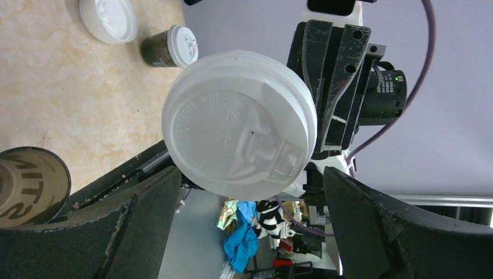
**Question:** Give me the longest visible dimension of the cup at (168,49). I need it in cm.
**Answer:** 12.0 cm

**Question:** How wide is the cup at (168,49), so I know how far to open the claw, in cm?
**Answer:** 7.4 cm

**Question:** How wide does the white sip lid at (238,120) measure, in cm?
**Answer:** 8.0 cm

